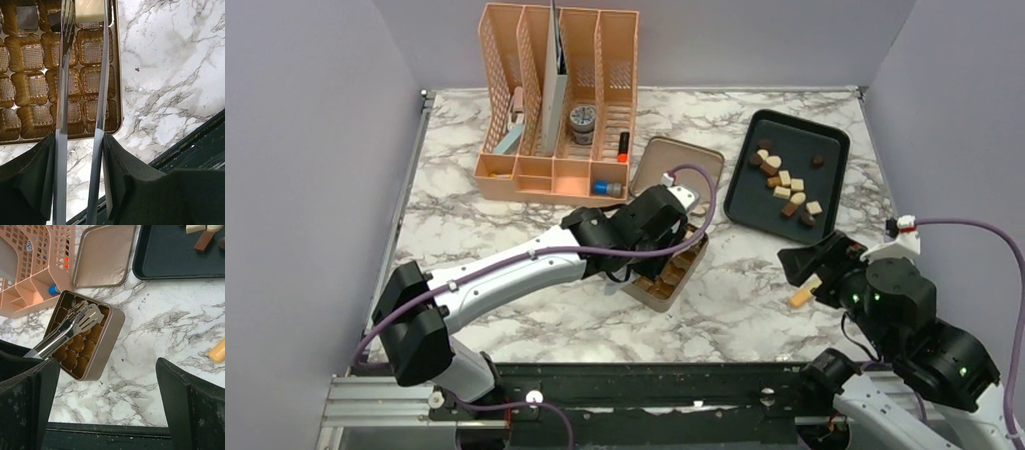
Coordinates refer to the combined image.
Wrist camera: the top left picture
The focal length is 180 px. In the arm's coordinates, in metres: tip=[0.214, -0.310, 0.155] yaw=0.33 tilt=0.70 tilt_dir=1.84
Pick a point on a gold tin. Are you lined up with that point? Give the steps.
Gold tin: pixel (118, 93)
Where the gripper would land, going straight down: (79, 111)
Error right in the image ≈ 0.048 m
Error up in the image ≈ 0.030 m
Image right, in the arm's axes = (cos(yaw), sin(yaw)) = (cos(0.33), sin(0.33)) = (0.946, 0.324)
Image up, in the arm's axes = (-sin(yaw), cos(yaw)) = (-0.324, 0.946)
Move = error right × image right + error up × image up = 0.048 × (0.946, 0.324) + 0.030 × (-0.324, 0.946) = (0.036, 0.044) m
New position = tip + move = (0.214, -0.310) + (0.036, 0.044) = (0.250, -0.266) m
Distance to move = √(0.036² + 0.044²) = 0.057 m
Lined up (within 0.02 m)? 0.057 ≥ 0.02, so no
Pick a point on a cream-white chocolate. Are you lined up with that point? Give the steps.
Cream-white chocolate: pixel (89, 9)
Where the gripper would land, going straight down: (79, 111)
Error right in the image ≈ 0.009 m
Error up in the image ≈ 0.103 m
Image right, in the arm's axes = (cos(yaw), sin(yaw)) = (cos(0.33), sin(0.33)) = (0.946, 0.324)
Image up, in the arm's axes = (-sin(yaw), cos(yaw)) = (-0.324, 0.946)
Move = error right × image right + error up × image up = 0.009 × (0.946, 0.324) + 0.103 × (-0.324, 0.946) = (-0.025, 0.100) m
New position = tip + move = (0.214, -0.310) + (-0.025, 0.100) = (0.189, -0.210) m
Distance to move = √((-0.025)² + 0.100²) = 0.103 m
Lined up (within 0.02 m)? 0.103 ≥ 0.02, so no
